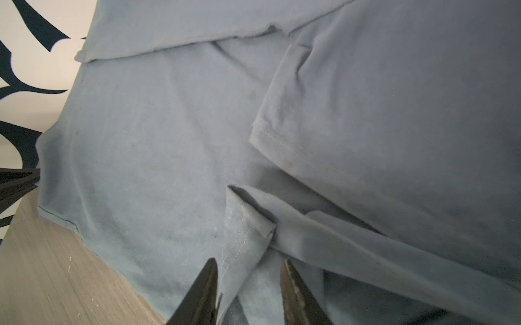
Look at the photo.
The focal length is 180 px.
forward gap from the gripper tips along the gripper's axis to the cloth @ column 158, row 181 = 105 mm.
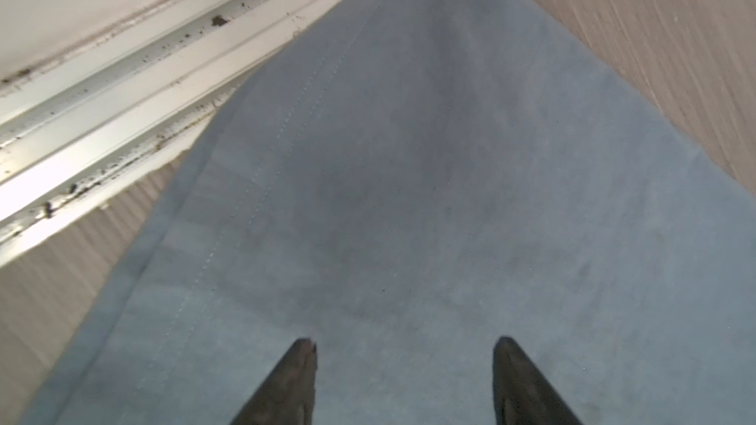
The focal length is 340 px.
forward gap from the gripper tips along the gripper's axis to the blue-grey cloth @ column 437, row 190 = 63 mm.
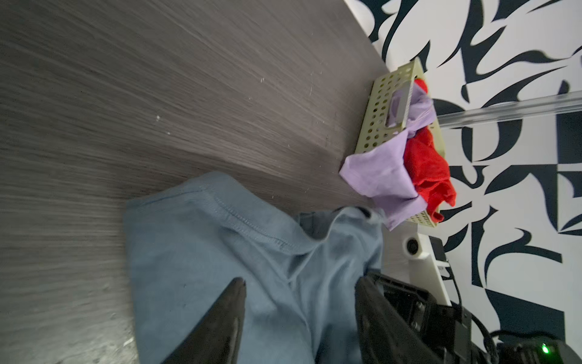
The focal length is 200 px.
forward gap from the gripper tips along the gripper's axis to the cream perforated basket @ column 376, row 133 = 280 mm.
